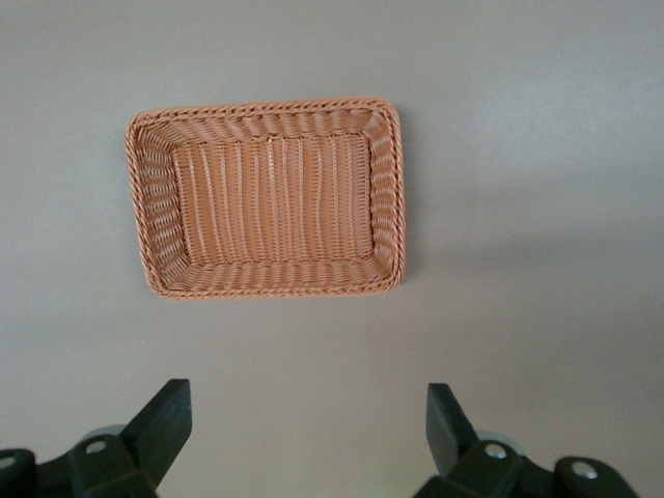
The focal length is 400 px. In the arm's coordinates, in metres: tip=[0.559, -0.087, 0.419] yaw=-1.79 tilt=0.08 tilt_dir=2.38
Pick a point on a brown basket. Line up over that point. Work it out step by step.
Brown basket: at (264, 199)
Where the gripper would land: (340, 251)
Offset right in the image ≈ -0.106 m
Offset up in the image ≈ 0.075 m
Image right, in the arm's axes = (cos(yaw), sin(yaw)) = (cos(-1.79), sin(-1.79)) = (-0.217, -0.976)
Image up, in the arm's axes = (-sin(yaw), cos(yaw)) = (0.976, -0.217)
Move = offset right * image right + offset up * image up = -0.106 * (-0.217, -0.976) + 0.075 * (0.976, -0.217) = (0.096, 0.087) m
New position = tip + move = (0.559, -0.087) + (0.096, 0.087) = (0.655, 0.000) m
Length of the move = sqrt(0.096^2 + 0.087^2) = 0.130 m
Lined up to begin with (within 0.02 m)? 0.130 >= 0.02, so no
